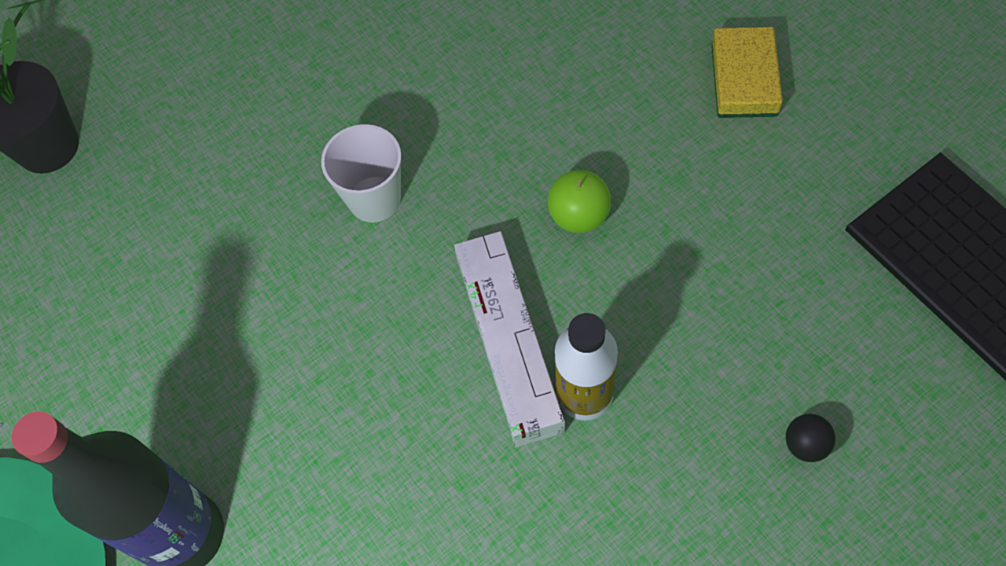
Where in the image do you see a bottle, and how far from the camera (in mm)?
(585, 368), 904 mm

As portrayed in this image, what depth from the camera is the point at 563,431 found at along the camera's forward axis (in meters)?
1.001

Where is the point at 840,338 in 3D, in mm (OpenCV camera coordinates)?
(318, 52, 1030)

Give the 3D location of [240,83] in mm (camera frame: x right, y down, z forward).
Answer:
(-286, -218, 1194)

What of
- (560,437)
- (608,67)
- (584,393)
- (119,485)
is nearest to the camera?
(119,485)

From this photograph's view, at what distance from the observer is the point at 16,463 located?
999 millimetres

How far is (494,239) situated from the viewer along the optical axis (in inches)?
41.54

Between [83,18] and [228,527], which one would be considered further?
[83,18]

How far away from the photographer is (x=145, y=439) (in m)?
1.027

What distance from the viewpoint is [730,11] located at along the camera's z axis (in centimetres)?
119.8

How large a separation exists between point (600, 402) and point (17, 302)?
1.942ft

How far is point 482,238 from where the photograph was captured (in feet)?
3.465

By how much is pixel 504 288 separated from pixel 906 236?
0.392 metres

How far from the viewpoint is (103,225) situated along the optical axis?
1128 mm

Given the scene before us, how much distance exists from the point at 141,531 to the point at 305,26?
2.021 ft

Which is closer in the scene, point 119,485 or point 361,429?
point 119,485

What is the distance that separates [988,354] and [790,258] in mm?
198

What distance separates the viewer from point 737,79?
1127 mm
